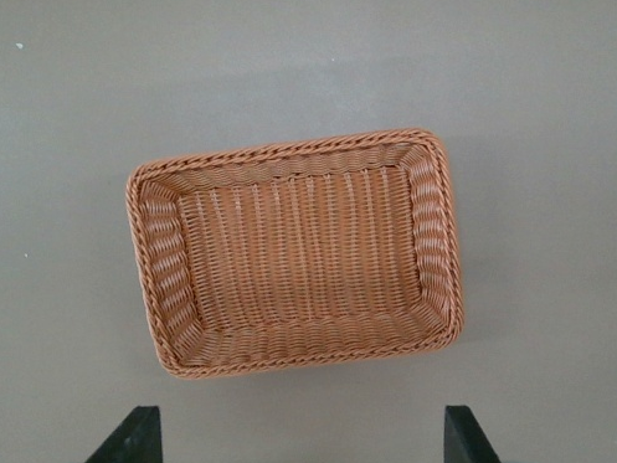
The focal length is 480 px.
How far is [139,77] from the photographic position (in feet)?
1.833

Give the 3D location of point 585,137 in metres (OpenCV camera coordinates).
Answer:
(0.324, -0.110, 0.544)

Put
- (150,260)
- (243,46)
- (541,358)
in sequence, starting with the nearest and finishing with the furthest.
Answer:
(150,260) → (243,46) → (541,358)

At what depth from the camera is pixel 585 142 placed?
54.5 cm

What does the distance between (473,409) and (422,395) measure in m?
0.068

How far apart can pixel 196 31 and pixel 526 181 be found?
41.8 centimetres

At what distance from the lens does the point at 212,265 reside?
57.5 centimetres

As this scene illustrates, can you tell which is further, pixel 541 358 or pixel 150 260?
pixel 541 358

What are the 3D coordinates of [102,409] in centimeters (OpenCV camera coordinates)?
(-26.0, 22.5, 61.9)

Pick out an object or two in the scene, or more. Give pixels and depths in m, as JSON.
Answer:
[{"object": "brown basket", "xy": [445, 242], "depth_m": 0.497}]

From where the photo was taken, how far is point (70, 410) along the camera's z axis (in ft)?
2.039

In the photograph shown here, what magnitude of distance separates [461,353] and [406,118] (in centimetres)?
29.4

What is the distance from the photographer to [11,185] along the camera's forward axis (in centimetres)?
58.4

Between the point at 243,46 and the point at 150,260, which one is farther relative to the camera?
the point at 243,46

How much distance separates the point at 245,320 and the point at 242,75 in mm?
288

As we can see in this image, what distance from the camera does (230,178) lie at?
0.545 meters

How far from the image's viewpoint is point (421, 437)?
598 millimetres

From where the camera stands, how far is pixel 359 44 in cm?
54.2
